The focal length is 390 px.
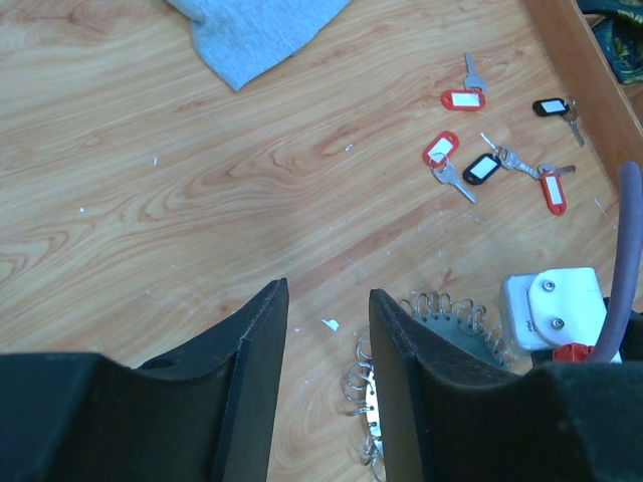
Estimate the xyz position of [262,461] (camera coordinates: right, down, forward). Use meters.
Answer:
(-0.017, 0.057, 0.102)

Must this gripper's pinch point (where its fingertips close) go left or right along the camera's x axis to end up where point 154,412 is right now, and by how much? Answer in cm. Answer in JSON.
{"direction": "left", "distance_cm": 2.0}

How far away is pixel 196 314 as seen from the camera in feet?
0.955

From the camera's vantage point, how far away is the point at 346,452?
296 millimetres

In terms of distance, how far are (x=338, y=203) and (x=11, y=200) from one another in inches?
9.59

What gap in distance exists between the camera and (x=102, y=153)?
0.986ft

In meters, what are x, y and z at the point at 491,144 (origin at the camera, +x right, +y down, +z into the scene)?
(0.170, -0.105, 0.406)

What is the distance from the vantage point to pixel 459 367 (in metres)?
0.074

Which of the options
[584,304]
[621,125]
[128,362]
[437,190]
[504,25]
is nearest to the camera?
[584,304]

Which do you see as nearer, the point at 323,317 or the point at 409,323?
the point at 409,323

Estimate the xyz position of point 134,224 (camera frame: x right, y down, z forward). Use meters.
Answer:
(-0.146, -0.015, 0.294)

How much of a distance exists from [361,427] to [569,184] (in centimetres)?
33.5

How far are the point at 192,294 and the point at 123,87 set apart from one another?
179 mm

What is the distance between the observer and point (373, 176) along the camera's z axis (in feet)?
1.177

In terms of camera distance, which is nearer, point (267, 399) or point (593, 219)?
point (267, 399)

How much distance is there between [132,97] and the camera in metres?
0.317

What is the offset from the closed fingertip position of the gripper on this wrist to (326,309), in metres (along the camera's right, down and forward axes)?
(-0.001, 0.034, 0.169)

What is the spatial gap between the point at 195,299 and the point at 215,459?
239mm

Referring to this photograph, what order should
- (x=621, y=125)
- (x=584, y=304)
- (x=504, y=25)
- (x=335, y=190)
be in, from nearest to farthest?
(x=584, y=304) → (x=335, y=190) → (x=621, y=125) → (x=504, y=25)

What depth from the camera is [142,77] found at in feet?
1.059

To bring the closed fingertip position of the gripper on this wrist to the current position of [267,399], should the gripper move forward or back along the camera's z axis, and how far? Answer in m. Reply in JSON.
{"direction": "back", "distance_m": 0.042}

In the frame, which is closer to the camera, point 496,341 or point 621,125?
point 496,341

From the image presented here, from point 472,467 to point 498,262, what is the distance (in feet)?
1.164

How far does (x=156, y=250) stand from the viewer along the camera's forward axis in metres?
0.294

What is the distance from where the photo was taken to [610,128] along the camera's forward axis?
424 millimetres

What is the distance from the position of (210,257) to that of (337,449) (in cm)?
17.5

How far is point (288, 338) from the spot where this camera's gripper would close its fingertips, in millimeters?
167
